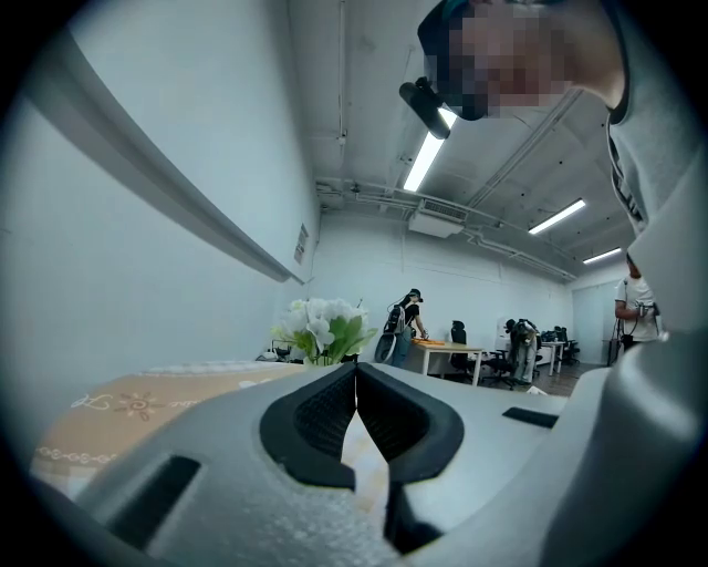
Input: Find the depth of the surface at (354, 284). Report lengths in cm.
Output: 306.2 cm.
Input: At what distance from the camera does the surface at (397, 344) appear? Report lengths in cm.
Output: 227.0 cm.
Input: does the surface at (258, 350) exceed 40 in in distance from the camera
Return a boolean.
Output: True
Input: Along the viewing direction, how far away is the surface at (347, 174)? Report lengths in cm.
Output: 253.6 cm.
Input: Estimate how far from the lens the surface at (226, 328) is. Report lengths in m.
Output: 1.158 m.
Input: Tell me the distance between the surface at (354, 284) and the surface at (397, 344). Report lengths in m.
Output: 1.329 m.
